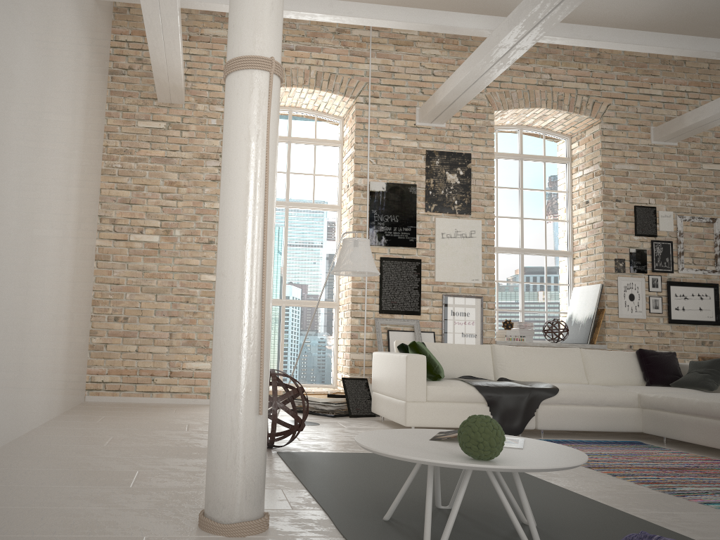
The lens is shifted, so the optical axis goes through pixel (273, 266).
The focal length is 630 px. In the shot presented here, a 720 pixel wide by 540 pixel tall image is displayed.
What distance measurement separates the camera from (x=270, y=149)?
2.60 meters

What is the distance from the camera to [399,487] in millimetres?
3247

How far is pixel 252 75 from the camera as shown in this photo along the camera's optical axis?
102 inches

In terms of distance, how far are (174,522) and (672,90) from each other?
871 centimetres

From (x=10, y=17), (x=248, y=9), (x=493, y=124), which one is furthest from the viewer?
(x=493, y=124)

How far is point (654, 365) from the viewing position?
6201mm

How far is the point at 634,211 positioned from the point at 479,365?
3.60 metres

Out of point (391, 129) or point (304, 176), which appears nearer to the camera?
point (391, 129)

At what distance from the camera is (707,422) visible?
474cm

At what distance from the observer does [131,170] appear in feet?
23.9

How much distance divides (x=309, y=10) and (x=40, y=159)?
3321 mm

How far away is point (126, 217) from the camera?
23.7ft

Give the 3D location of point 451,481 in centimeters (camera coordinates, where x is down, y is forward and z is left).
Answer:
(118, 345, -98)

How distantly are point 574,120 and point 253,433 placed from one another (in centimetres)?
752

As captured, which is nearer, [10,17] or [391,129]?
[10,17]

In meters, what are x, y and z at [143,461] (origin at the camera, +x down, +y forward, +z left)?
(1.16, 3.72, 0.77)

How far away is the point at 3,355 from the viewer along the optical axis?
13.1 ft

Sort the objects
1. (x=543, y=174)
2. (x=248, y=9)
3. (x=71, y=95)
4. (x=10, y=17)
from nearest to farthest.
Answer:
(x=248, y=9) → (x=10, y=17) → (x=71, y=95) → (x=543, y=174)

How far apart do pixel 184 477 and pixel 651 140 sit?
303 inches

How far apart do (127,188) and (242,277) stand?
16.7ft

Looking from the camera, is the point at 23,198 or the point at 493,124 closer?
the point at 23,198

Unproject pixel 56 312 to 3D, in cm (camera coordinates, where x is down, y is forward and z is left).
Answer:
(39, 537, 186)

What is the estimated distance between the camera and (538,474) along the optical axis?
149 inches
